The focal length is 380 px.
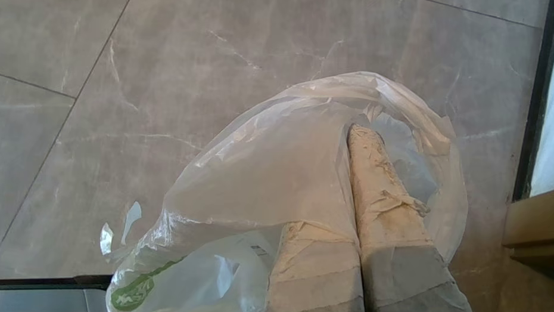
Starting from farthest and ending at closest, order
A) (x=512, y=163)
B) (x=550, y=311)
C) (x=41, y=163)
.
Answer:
(x=41, y=163)
(x=512, y=163)
(x=550, y=311)

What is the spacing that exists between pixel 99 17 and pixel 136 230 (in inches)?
17.52

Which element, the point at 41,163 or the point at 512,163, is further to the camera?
the point at 41,163

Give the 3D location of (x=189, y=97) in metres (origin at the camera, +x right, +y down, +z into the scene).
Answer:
(-0.161, -0.108, 0.734)

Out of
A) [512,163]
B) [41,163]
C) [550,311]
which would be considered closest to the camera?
[550,311]

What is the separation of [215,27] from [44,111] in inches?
14.04

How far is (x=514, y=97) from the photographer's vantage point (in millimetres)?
666

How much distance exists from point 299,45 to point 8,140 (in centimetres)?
56.5

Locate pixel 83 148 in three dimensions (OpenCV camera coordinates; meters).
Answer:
(-0.348, -0.013, 0.728)

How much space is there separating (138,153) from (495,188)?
62.5 centimetres

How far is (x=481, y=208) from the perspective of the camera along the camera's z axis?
61.6 centimetres

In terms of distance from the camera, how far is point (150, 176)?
0.698 m

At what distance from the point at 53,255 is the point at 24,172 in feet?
0.543

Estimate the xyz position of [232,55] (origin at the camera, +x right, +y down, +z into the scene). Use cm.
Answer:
(-8.5, -19.3, 75.2)

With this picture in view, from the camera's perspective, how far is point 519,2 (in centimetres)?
72.2

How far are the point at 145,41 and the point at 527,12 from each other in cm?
75.3

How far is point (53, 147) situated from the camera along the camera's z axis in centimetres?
73.5

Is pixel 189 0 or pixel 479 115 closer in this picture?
pixel 479 115

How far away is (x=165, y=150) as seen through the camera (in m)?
0.708

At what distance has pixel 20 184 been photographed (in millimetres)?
721

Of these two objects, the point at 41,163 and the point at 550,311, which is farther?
the point at 41,163

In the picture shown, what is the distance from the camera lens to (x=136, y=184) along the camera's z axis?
0.696 metres

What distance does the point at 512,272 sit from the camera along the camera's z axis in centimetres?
58.6
